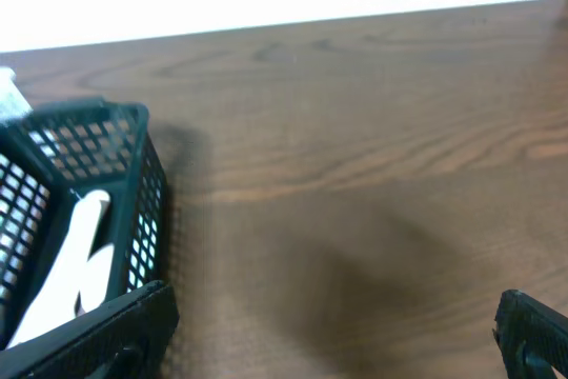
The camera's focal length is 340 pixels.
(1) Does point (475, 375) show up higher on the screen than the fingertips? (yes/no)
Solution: no
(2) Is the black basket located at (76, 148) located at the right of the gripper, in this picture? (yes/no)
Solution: no
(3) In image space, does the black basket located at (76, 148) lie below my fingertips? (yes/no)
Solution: no
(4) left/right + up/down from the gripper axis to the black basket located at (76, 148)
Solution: 9.3 inches to the left / 1.0 inches down
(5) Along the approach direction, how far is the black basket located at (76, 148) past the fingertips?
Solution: 8.7 inches
